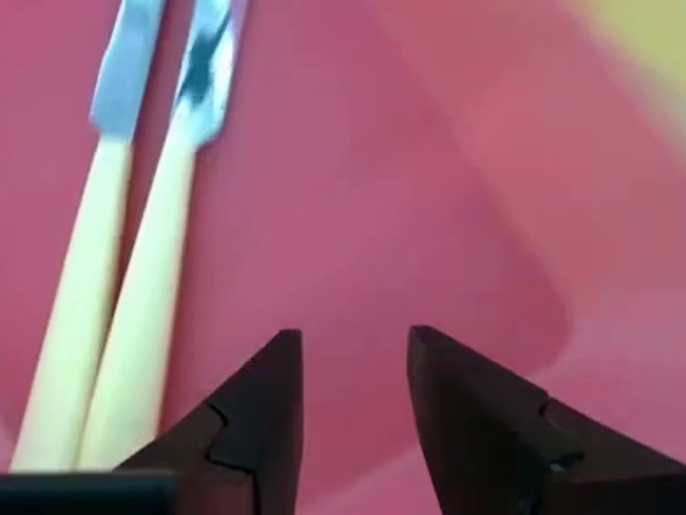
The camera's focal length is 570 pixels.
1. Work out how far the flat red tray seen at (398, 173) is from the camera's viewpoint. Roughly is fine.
approximately 18cm
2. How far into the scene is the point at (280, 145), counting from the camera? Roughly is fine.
approximately 18cm
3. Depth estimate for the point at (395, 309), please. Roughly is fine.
approximately 17cm
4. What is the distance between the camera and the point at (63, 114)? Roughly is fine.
approximately 18cm
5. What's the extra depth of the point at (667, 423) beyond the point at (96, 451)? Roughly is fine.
approximately 2cm
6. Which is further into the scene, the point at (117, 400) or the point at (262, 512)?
the point at (117, 400)
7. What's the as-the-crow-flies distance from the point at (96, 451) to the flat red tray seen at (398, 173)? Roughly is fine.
approximately 12cm
